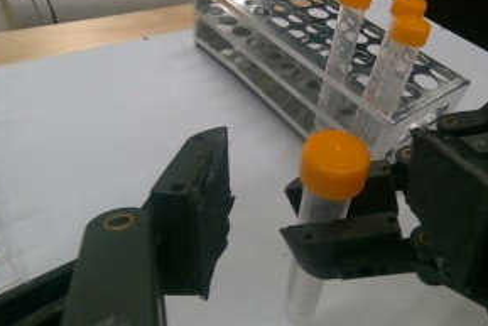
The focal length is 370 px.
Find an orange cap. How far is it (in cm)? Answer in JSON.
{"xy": [335, 163], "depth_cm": 10.7}
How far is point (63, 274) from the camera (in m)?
0.069
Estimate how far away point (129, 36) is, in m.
0.422
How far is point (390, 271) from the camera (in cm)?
11.9
